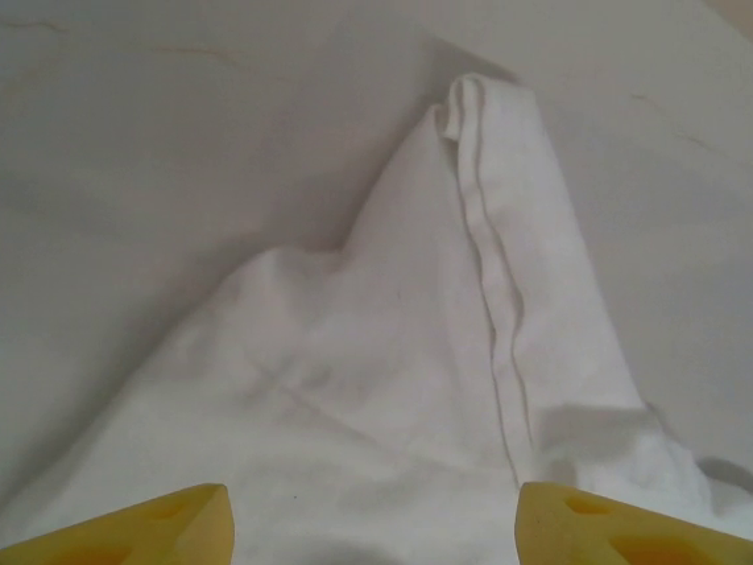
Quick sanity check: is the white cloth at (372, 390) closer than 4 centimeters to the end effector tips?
No
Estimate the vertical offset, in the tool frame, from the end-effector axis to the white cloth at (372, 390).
2.3 centimeters down
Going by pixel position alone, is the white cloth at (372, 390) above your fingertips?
Yes
